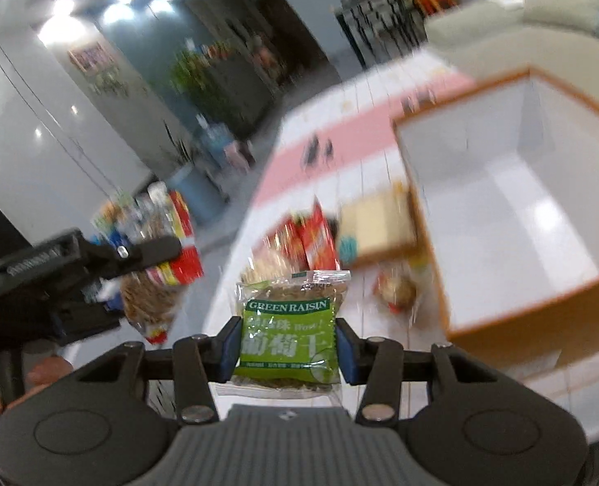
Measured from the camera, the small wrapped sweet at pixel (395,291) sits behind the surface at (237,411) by 0.230 meters.
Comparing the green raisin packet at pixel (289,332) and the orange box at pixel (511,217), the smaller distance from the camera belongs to the green raisin packet.
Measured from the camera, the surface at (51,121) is 1.468 meters away.
